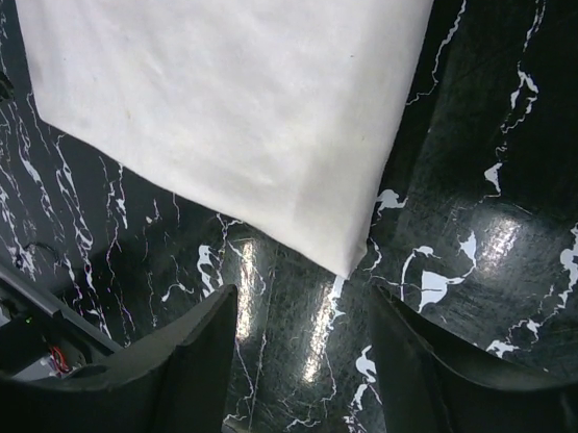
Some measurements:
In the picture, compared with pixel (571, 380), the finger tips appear higher.
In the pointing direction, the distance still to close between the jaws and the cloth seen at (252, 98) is 8.2 cm.
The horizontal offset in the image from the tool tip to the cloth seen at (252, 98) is 2.2 cm left.
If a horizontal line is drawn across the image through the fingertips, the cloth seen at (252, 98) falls above it.
